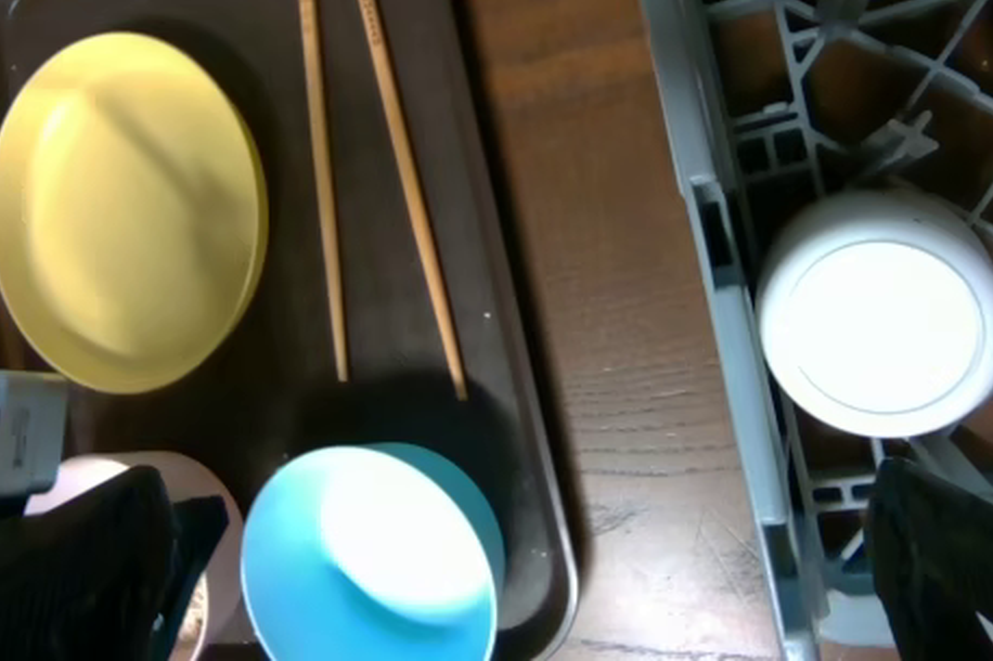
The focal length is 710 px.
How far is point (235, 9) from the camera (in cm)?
35.0
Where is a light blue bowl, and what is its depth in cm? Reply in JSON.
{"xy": [326, 610], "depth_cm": 33.5}
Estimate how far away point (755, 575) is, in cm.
28.3
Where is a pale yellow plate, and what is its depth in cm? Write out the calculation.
Position in the image: (124, 187)
Endpoints: (126, 33), (126, 391)
Span in pixels = 391 − 33 = 358 px
Physical span ≈ 18.4 cm
Depth = focal length × physical span ÷ span in pixels = 710 × 18.4 ÷ 358 = 36.5 cm
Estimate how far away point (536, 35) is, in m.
0.304
